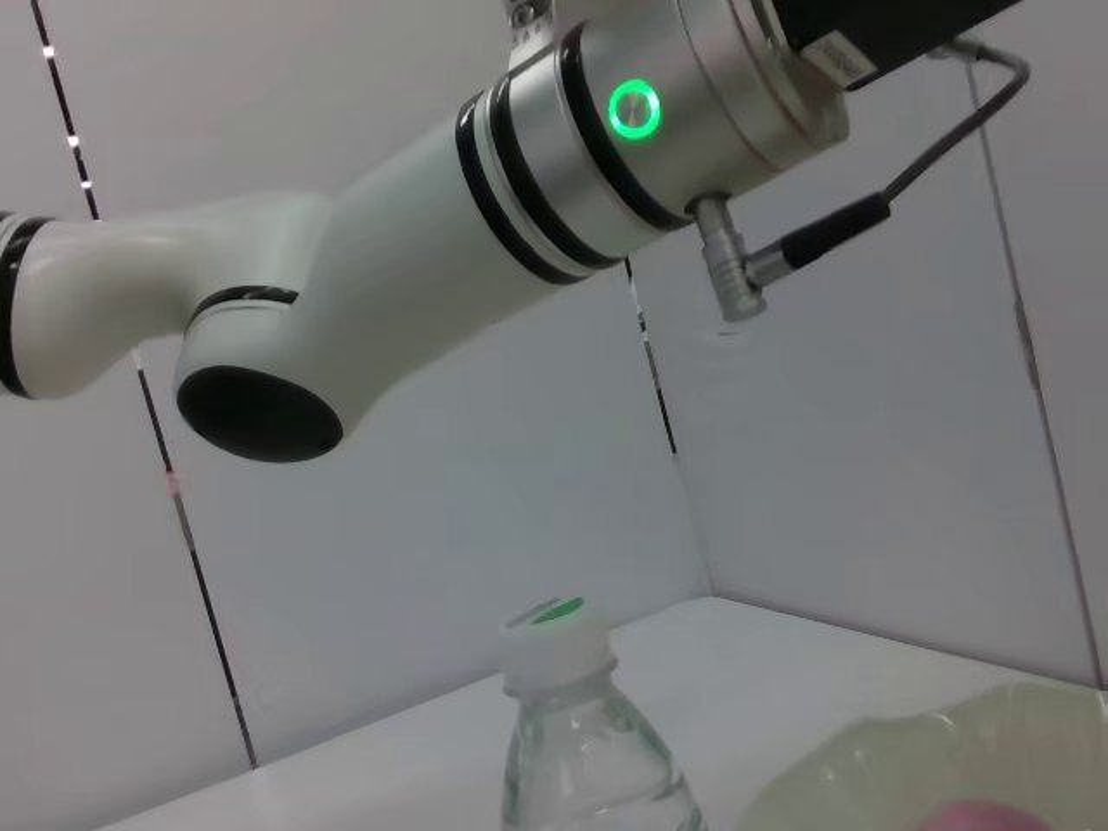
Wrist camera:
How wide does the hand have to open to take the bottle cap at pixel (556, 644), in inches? 1.1 in
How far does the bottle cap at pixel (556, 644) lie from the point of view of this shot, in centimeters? 27.9 cm
